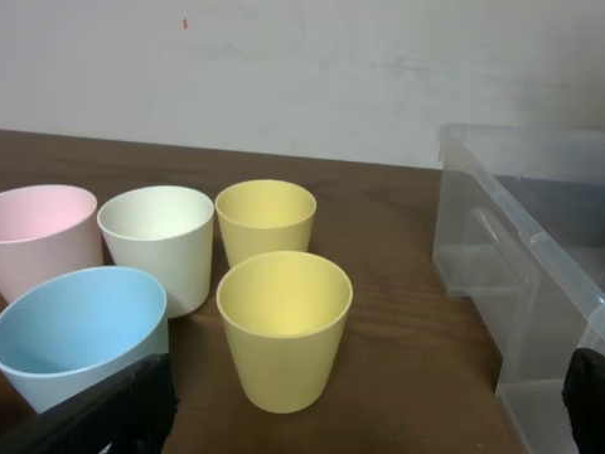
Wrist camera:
[request] How far are the pincers' tips from the yellow cup located at x=285, y=291? Answer in a sentence.
[reply] It's 18.4 centimetres.
[request] how far sideways is the pale white cup located at x=155, y=220 from the tool tip
Tell me briefly.
[reply] Just about 16.4 centimetres left.
[request] hmm, the container located at x=540, y=188... left of my hand or right? Tell me briefly.
[reply] Going by the photo, right.
[request] How far ahead of the fingertips is the pale white cup located at x=155, y=220, measured along the gripper's pointing direction? Tell me briefly.
[reply] About 22.3 centimetres.
[request] After a 48 centimetres push forward along its pointing axis, is the end effector still shy of the container located at x=540, y=188? Yes or no?
[reply] no
